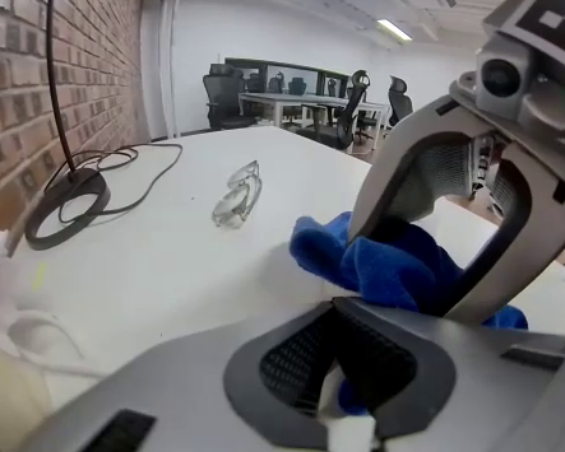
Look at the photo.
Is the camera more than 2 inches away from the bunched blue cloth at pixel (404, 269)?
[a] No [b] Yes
b
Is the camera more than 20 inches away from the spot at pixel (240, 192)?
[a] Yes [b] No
b
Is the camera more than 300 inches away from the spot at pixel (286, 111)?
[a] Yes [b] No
b
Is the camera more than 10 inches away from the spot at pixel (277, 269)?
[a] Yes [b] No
b
